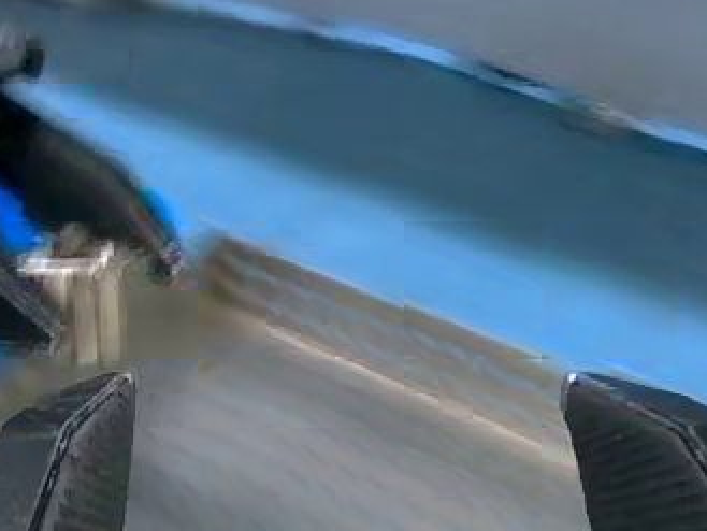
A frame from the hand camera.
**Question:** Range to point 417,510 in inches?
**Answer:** Looks like 12.5 inches.

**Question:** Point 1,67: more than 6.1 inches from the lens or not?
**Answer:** Yes.

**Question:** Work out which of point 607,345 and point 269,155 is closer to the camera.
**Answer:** Point 607,345 is nearer the lens.

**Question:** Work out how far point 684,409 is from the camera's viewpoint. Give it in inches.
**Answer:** 3.4 inches or so.

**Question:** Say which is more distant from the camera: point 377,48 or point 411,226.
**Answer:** Point 377,48 is farther.

